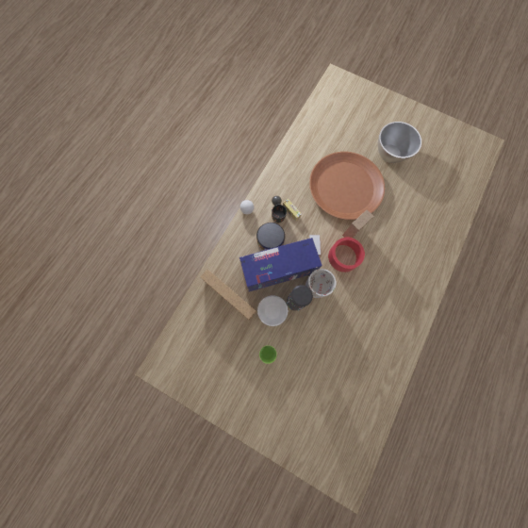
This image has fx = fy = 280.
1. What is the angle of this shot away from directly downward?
Approximately 14 deg.
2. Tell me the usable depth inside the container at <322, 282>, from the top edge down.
Approximately 0.073 m.
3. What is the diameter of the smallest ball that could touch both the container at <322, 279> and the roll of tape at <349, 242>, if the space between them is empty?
Approximately 0.041 m.
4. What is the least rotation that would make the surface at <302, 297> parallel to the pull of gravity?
Approximately 90 deg.
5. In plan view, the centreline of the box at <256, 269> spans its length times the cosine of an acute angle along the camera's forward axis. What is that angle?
Approximately 71 deg.
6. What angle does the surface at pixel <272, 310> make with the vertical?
Approximately 90 deg.
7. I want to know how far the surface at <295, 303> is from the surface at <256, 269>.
Approximately 0.137 m.
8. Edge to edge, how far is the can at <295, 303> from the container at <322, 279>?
Approximately 0.014 m.
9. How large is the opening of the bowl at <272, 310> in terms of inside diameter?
Approximately 0.078 m.
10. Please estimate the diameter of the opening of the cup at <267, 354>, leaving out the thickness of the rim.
Approximately 0.044 m.
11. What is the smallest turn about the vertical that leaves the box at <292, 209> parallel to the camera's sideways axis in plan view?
Approximately 51 deg.
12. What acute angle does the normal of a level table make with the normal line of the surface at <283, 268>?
Approximately 0 deg.
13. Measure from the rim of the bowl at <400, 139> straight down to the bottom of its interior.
Approximately 0.069 m.
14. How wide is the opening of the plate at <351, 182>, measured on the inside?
Approximately 0.230 m.
